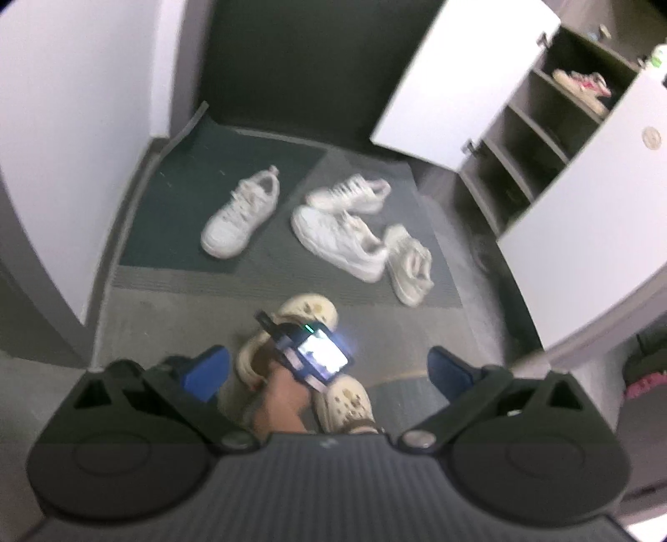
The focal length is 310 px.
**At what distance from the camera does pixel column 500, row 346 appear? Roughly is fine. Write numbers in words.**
Eighty-eight centimetres

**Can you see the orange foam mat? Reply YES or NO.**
NO

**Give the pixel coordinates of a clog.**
column 309, row 311

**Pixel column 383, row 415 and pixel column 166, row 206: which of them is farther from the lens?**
Pixel column 166, row 206

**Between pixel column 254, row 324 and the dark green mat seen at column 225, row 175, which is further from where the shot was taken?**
The dark green mat seen at column 225, row 175

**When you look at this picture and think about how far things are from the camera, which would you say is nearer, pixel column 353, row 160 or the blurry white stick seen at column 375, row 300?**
Blurry white stick not found

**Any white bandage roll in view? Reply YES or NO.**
NO

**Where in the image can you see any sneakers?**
column 242, row 217

